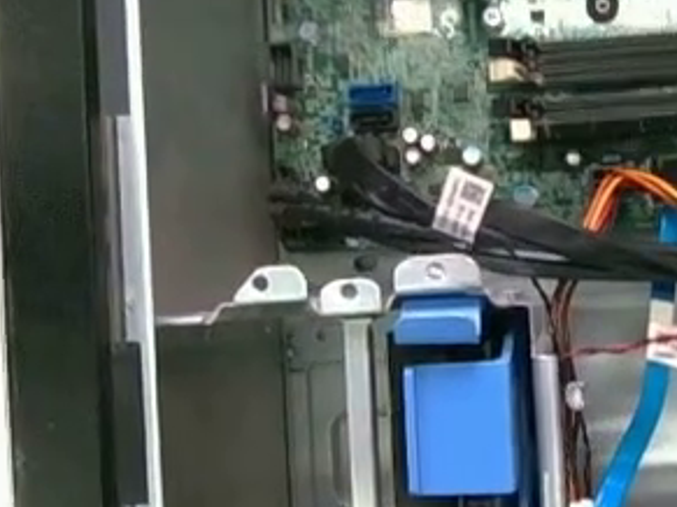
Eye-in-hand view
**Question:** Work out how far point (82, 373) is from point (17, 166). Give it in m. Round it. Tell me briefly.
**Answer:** The direct distance between point (82, 373) and point (17, 166) works out to 0.04 metres.

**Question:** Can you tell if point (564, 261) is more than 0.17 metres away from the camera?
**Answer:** yep

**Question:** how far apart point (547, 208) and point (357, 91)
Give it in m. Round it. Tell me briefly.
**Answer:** Point (547, 208) and point (357, 91) sit about 0.08 metres from each other.

